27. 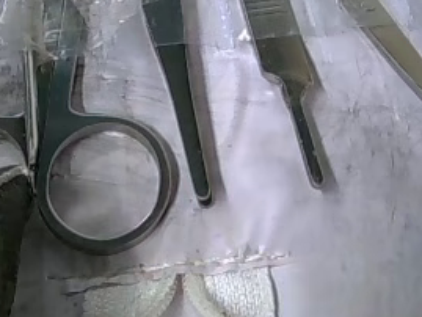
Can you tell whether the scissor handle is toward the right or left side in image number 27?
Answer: left
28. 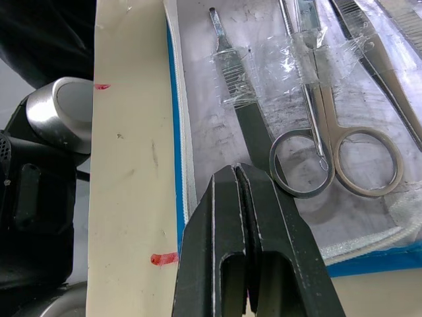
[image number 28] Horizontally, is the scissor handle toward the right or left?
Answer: right
